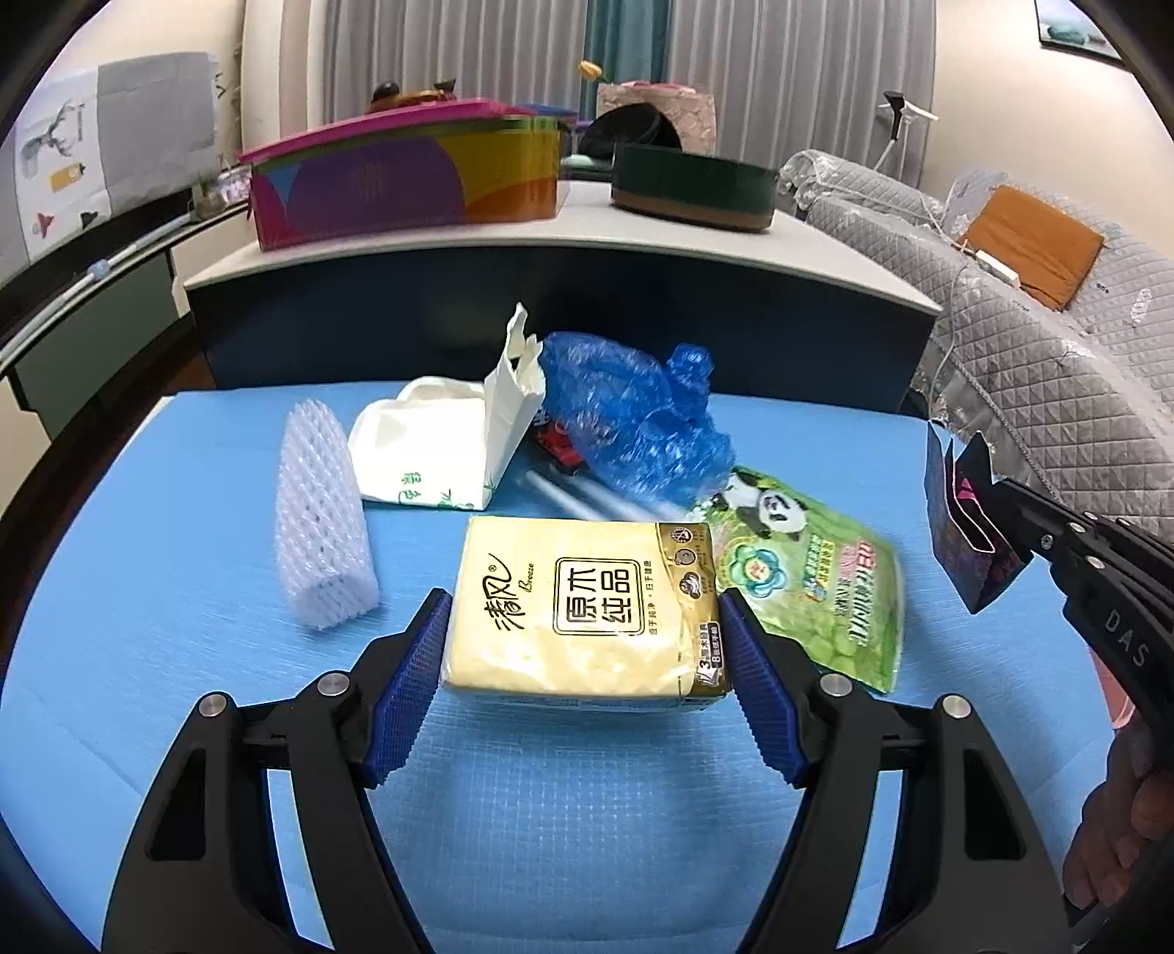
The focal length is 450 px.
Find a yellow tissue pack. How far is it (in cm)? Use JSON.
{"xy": [564, 610], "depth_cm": 10.9}
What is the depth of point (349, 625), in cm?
16.2
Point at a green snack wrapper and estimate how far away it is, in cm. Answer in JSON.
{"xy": [821, 581], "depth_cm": 18.2}
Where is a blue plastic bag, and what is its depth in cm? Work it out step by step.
Pixel: (637, 422)
Endpoints: (627, 495), (642, 352)
Apparent size = √((642 − 627)² + (495 − 352)²) = 144 px
True size ≈ 6.6 cm
Distance from the camera = focal length × true size / apparent size = 450 × 6.6 / 144 = 20.6 cm
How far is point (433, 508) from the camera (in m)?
0.211
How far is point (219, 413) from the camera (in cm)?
25.9
